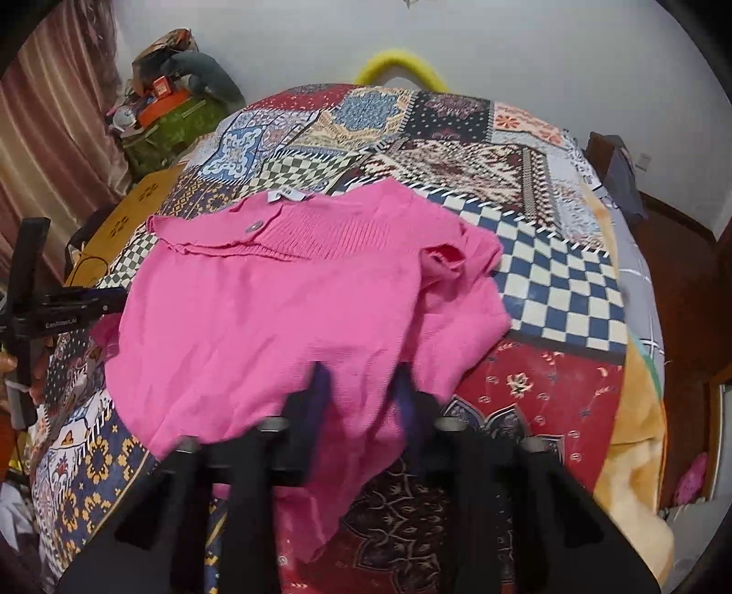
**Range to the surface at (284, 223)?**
19.6 cm

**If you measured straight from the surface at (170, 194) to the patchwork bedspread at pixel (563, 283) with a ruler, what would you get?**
64.2 cm

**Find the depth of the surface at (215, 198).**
44.3 cm

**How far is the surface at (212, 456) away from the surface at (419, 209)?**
19.2 cm

